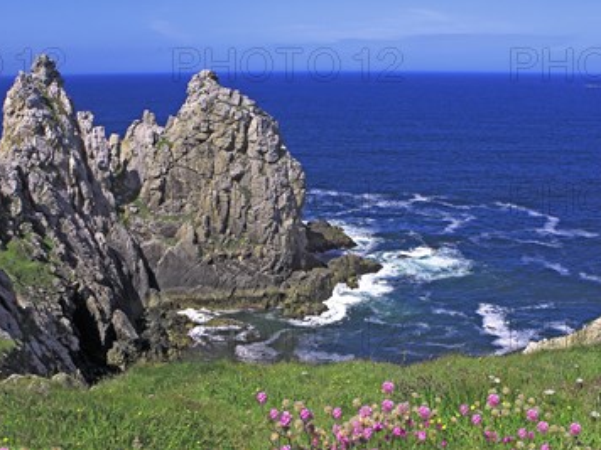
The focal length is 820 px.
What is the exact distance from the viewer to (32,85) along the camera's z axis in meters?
77.7

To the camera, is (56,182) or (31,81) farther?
(31,81)

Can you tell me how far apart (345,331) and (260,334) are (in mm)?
6836

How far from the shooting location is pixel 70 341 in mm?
45279

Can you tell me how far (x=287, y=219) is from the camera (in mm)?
79863

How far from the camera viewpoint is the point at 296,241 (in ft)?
262

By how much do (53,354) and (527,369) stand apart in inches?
960

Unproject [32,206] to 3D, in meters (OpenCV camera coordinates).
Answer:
(-18.13, -1.24, 56.78)

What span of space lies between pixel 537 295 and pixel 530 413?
219ft

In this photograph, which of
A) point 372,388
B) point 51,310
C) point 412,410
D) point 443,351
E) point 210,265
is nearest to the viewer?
point 412,410

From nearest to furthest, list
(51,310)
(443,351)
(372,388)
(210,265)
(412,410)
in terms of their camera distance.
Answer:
(412,410), (372,388), (51,310), (443,351), (210,265)

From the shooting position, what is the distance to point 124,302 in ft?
209

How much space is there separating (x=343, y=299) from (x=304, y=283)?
3962mm

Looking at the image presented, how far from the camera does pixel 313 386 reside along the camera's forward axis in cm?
1932

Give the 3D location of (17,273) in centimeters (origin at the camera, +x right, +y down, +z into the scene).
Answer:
(-1637, 286, 4842)

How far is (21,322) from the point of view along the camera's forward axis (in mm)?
37538

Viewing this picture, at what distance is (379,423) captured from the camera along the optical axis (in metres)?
8.31

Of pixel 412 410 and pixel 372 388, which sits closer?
pixel 412 410

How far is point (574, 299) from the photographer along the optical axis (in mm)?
71638

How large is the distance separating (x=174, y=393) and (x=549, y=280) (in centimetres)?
6446

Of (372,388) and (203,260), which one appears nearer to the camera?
(372,388)

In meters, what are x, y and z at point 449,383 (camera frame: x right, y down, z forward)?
(2.71, 2.88, 14.72)

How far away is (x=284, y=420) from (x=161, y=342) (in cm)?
5285
